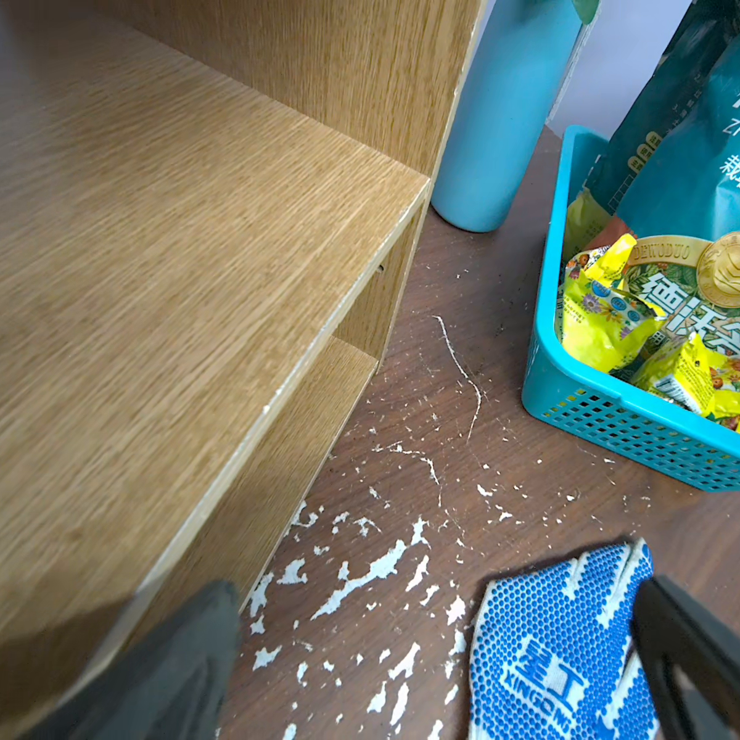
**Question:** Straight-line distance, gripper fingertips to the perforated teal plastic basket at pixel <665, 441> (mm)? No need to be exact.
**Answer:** 286 millimeters

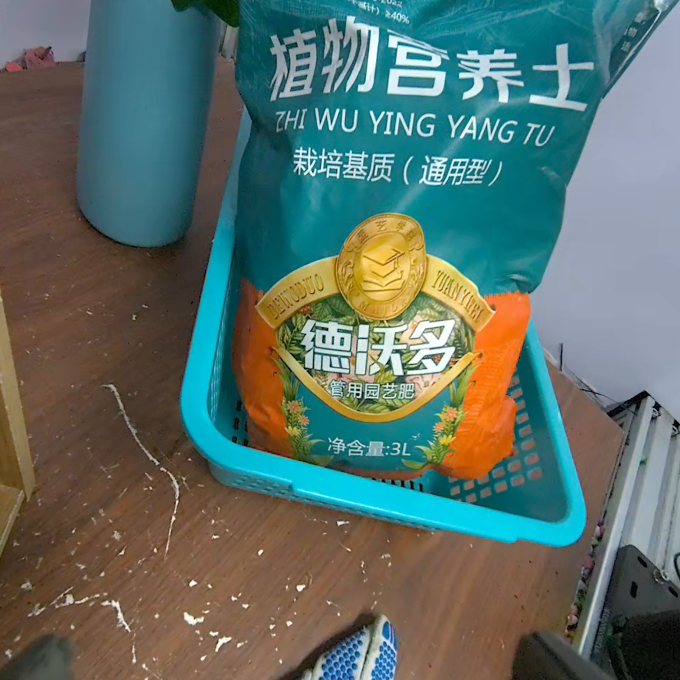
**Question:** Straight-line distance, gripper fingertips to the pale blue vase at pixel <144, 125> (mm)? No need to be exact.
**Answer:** 345 millimeters

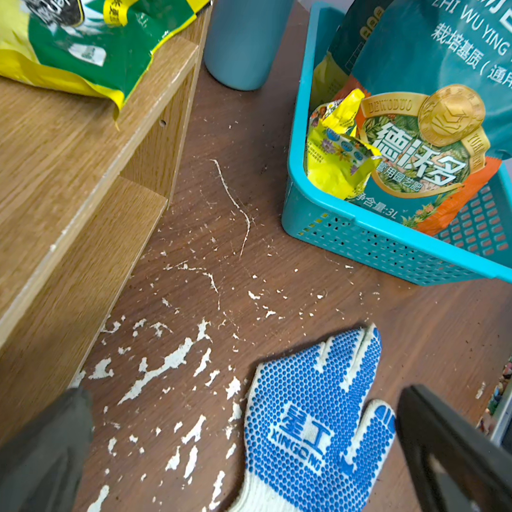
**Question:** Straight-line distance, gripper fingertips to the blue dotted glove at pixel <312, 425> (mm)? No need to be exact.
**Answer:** 210 millimeters

